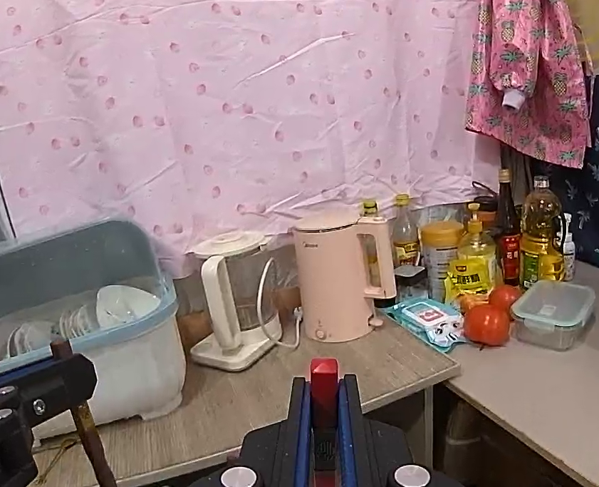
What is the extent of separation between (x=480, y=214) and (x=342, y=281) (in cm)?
42.9

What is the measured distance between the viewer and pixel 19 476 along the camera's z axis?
0.266 ft

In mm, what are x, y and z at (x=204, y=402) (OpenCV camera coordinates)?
(-163, 265, 702)

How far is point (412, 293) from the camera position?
0.969 m

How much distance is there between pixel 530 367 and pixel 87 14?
1043 millimetres

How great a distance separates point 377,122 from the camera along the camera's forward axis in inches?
38.99

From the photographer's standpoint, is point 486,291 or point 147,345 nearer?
point 147,345

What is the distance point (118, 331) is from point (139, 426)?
0.185m

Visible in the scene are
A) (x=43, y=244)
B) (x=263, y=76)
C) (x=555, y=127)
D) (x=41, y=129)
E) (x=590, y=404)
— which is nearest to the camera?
(x=590, y=404)

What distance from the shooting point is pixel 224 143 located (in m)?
0.866

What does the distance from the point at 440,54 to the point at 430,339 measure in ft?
2.343

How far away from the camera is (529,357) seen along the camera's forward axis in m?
0.702

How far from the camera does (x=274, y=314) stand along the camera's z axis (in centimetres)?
86.8

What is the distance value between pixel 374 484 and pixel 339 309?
76.1 cm

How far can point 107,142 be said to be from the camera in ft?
2.522

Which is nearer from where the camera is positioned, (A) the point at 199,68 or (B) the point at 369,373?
(B) the point at 369,373

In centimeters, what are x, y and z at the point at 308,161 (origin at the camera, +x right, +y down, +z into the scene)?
(1.7, -17.6, 94.1)

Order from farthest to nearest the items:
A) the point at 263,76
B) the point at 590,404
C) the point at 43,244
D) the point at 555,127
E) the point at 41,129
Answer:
1. the point at 555,127
2. the point at 263,76
3. the point at 41,129
4. the point at 43,244
5. the point at 590,404

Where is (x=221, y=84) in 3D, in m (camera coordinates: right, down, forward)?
(-0.157, -0.319, 0.837)

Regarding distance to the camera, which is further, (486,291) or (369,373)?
(486,291)

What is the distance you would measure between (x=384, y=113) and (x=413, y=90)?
0.112 m

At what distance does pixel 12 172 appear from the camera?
72.9cm

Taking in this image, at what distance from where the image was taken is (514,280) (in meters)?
0.962
